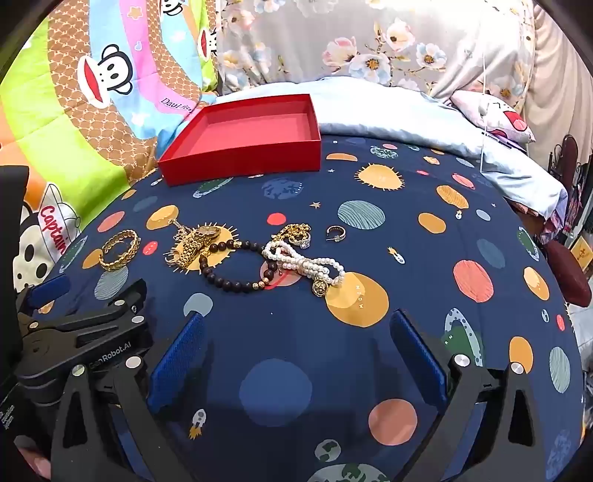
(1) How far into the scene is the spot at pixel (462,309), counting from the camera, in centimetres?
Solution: 14.3 centimetres
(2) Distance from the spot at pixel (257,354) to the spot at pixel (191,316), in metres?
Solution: 0.051 metres
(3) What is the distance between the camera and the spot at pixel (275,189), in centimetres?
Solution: 27.3 centimetres
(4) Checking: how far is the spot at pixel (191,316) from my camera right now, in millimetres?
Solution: 104 millimetres
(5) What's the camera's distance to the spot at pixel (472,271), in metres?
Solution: 0.168 metres
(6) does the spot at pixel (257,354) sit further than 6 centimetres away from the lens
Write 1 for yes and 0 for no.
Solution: 1
